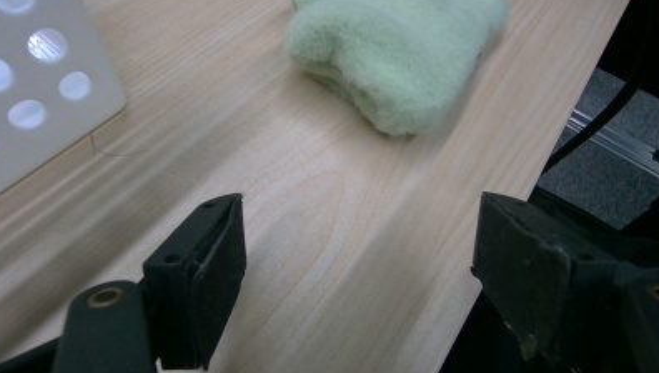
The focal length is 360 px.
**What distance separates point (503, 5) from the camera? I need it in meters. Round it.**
0.17 m

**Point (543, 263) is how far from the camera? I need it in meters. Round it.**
0.07 m

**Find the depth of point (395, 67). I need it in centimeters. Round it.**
13 cm

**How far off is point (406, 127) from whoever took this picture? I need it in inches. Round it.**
5 in

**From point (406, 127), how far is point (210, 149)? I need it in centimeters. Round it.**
7 cm

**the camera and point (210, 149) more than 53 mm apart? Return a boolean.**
true

